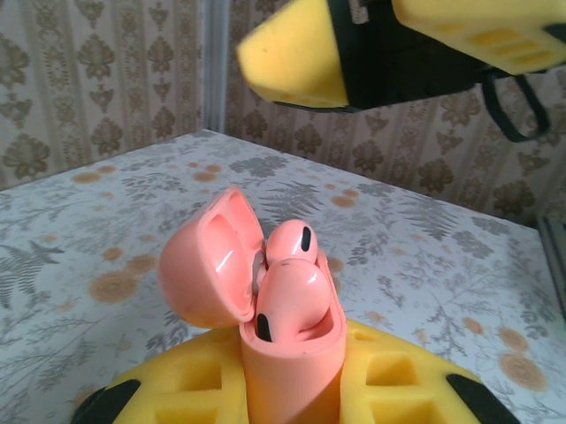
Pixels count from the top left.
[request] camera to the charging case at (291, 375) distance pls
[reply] 60 mm.
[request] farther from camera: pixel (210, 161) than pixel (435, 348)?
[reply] Yes.
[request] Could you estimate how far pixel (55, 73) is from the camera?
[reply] 521 mm.
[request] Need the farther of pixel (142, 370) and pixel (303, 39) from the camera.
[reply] Pixel (303, 39).
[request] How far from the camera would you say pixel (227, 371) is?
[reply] 64 mm.
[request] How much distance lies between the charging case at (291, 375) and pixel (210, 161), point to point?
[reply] 624 mm.
